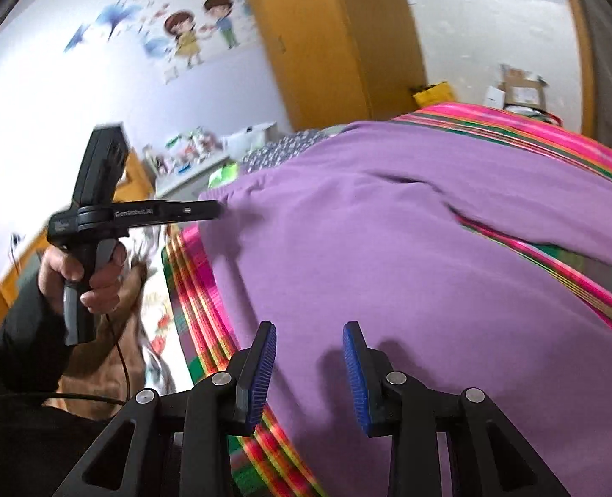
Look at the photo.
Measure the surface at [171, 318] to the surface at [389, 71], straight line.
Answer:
roughly 1429 mm
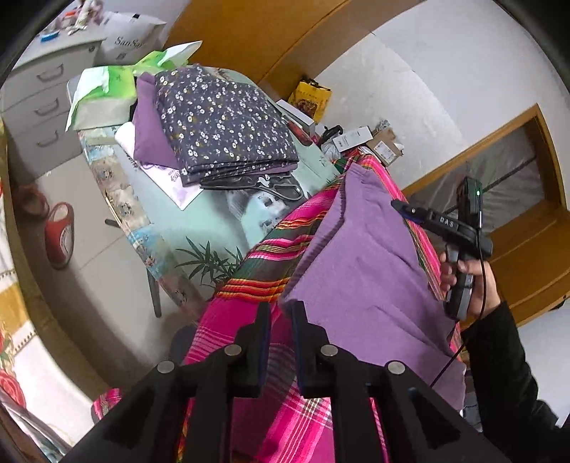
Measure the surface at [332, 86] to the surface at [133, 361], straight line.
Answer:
roughly 1724 mm
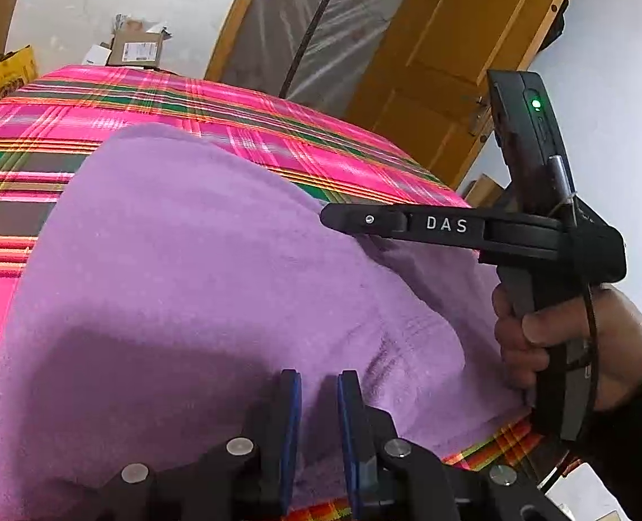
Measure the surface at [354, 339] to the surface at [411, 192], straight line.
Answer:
roughly 374 mm
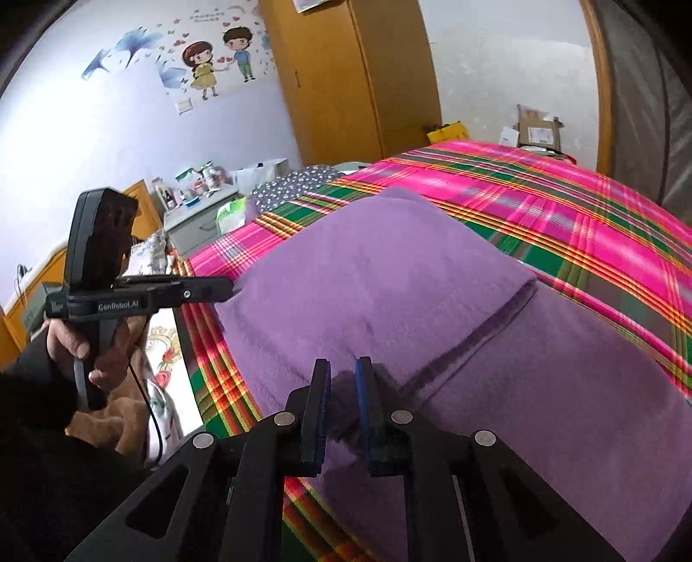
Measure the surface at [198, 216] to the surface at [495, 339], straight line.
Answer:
roughly 1280 mm
